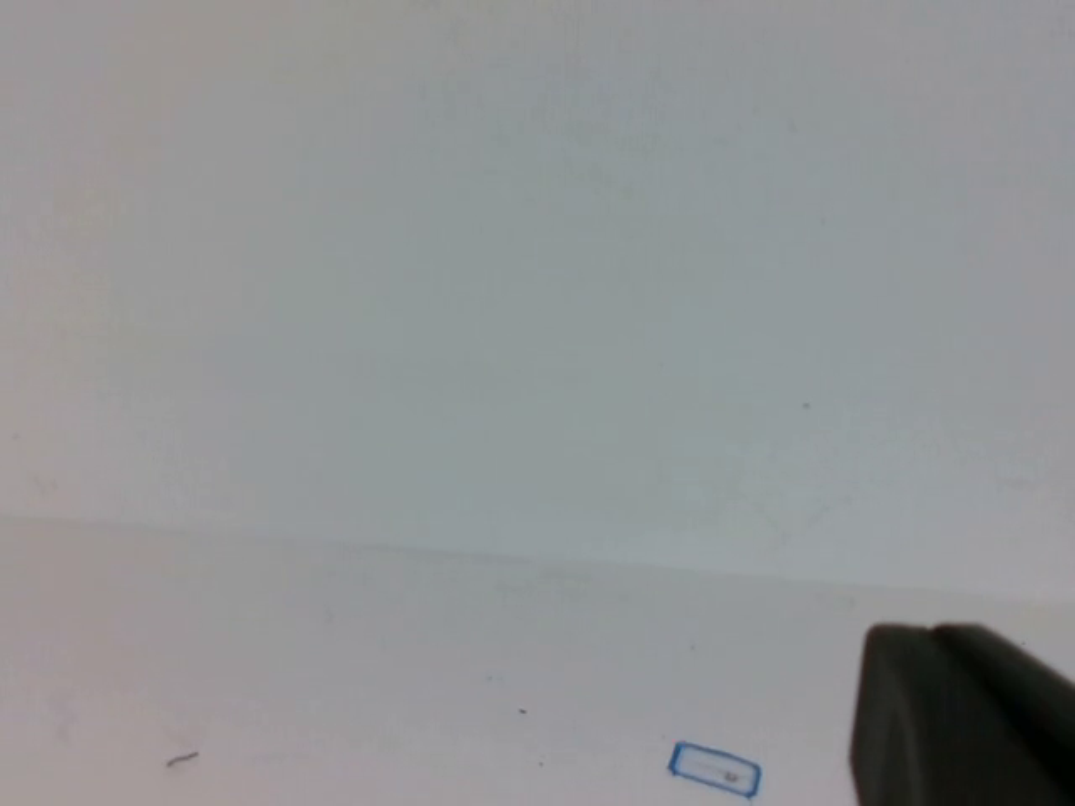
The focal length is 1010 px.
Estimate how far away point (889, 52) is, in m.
0.459
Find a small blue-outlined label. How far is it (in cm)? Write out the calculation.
Location: (714, 768)
Edge pixels: (672, 754), (760, 782)
Size in the image = sqrt((760 - 672)^2 + (782 - 754)^2) = 92 px
Actual size: about 3.7 cm
Distance = focal length * actual size / size in the image = 1010 * 3.7 / 92 = 40.6 cm
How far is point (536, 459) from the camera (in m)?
0.553
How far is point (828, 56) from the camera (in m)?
0.461
